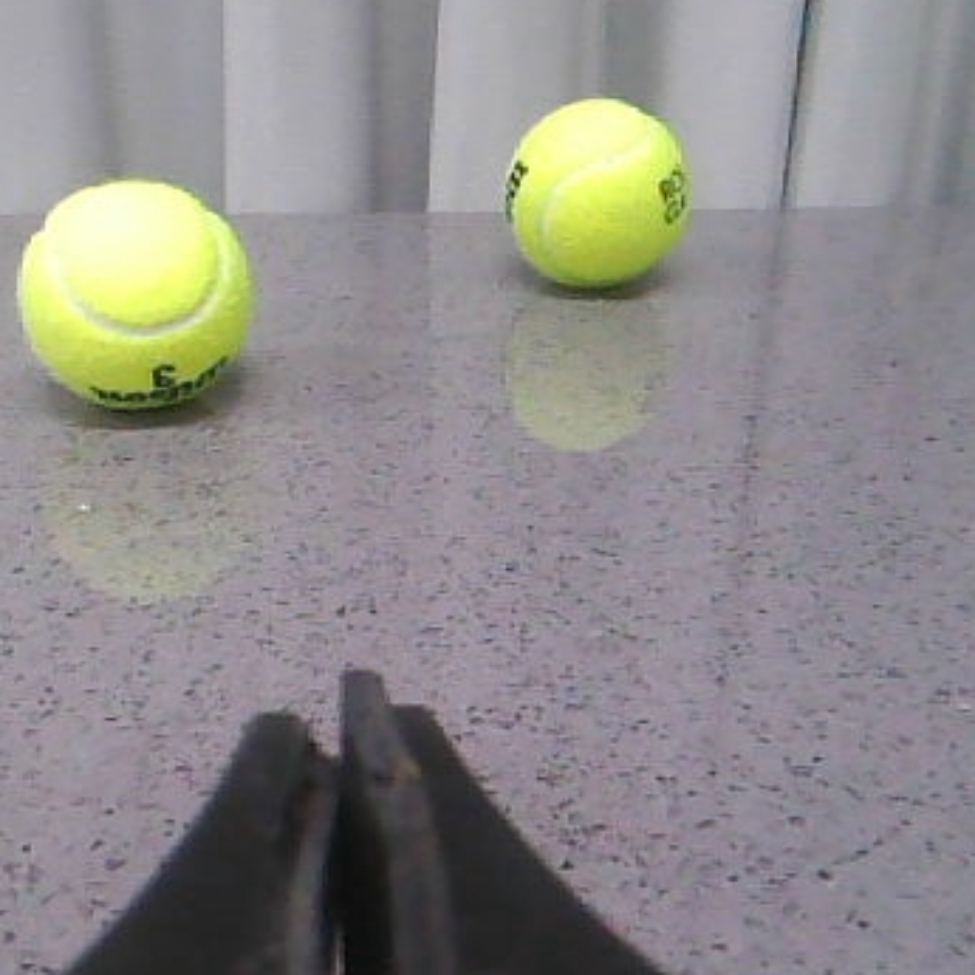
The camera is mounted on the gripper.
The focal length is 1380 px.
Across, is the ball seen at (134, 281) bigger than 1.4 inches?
yes
